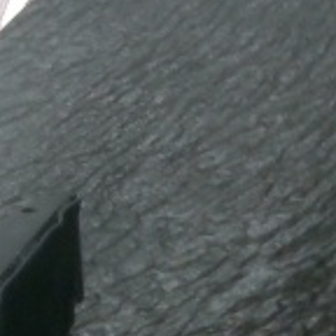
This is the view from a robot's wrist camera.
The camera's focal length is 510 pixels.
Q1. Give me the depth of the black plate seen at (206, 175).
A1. 16.4cm

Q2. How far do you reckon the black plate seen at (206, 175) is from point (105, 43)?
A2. 8.1cm

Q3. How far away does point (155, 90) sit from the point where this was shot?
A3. 19.1cm

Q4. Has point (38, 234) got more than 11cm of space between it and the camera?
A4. no

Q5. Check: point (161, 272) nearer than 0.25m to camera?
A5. yes

